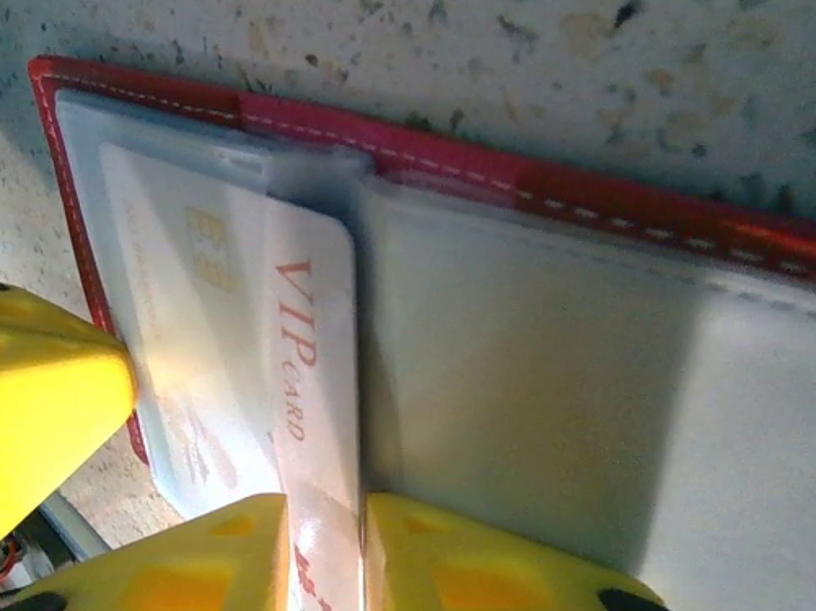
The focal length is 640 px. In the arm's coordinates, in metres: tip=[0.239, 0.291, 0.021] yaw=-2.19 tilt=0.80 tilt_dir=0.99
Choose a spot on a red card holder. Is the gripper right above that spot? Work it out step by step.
Red card holder: at (790, 248)
Where the gripper would land: (336, 516)
Error right in the image ≈ 0.041 m
Error up in the image ≈ 0.054 m
Image right, in the arm's axes = (cos(yaw), sin(yaw)) = (cos(-2.19), sin(-2.19)) = (-0.580, -0.814)
Image up, in the arm's axes = (-sin(yaw), cos(yaw)) = (0.814, -0.580)
Move = error right × image right + error up × image up = 0.041 × (-0.580, -0.814) + 0.054 × (0.814, -0.580) = (0.020, -0.065) m
Target = tip + move = (0.239, 0.291) + (0.020, -0.065) = (0.259, 0.226) m
Length of the move = √(0.020² + (-0.065)²) = 0.068 m
Lined up (within 0.02 m)? 0.068 ≥ 0.02, so no
